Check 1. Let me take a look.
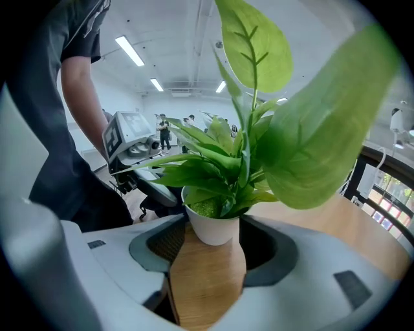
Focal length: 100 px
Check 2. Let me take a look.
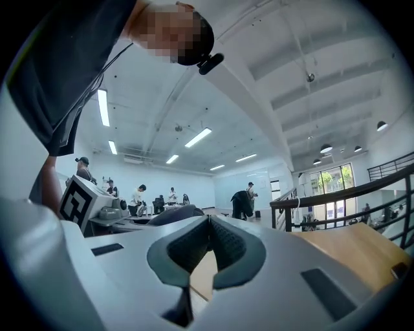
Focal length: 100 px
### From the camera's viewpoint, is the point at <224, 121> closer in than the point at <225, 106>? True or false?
False

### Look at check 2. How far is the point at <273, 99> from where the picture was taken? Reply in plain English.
That's 2219 mm.

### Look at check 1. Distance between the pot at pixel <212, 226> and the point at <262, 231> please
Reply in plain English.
approx 71 mm

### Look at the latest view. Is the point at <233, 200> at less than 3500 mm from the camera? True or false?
True

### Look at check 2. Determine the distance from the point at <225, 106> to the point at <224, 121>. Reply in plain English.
I get 621 mm.

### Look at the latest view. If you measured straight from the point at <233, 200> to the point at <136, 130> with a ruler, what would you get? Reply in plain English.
3622 mm or so.

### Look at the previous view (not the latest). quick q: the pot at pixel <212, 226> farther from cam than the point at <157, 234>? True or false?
True

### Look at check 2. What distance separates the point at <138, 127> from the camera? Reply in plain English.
Roughly 2583 mm.

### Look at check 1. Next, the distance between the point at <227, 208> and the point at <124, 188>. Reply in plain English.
They're about 209 mm apart.

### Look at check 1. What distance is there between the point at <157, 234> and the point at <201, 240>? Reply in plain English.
I get 122 mm.

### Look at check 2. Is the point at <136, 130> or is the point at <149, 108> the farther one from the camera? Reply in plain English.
The point at <136, 130> is deeper.

